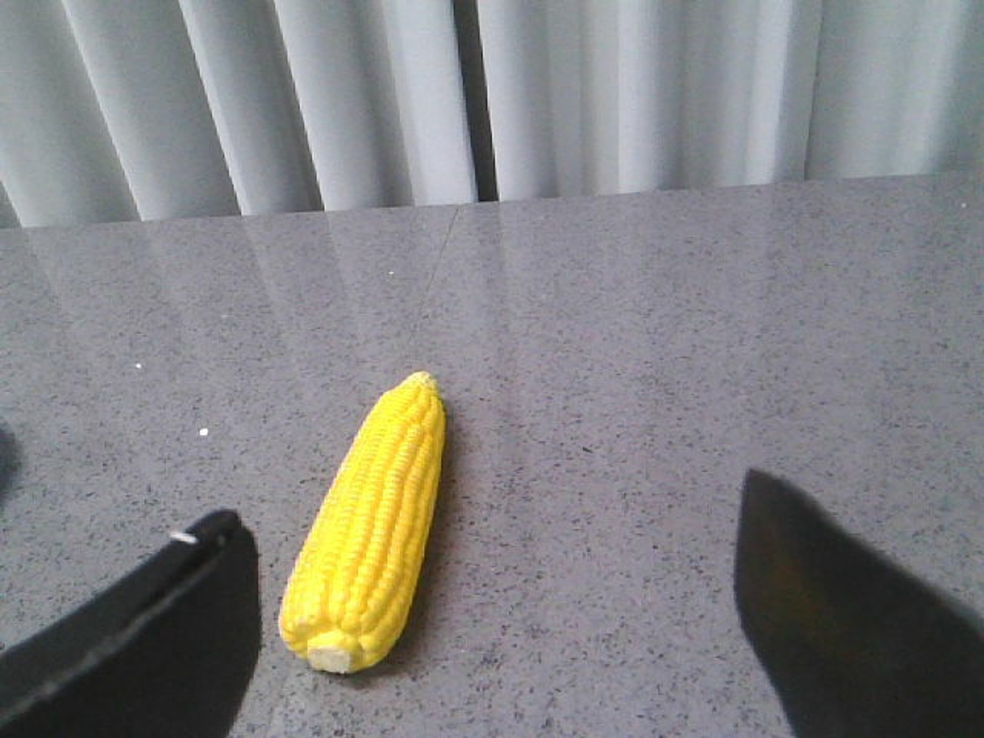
> how much to nudge the hand left or right for the corn cob located at x=371, y=523
A rough figure will do.
Left 53 millimeters
> fingertips to the corn cob located at x=371, y=523, forward component along the tool axis only? A rough figure will do.
177 millimeters
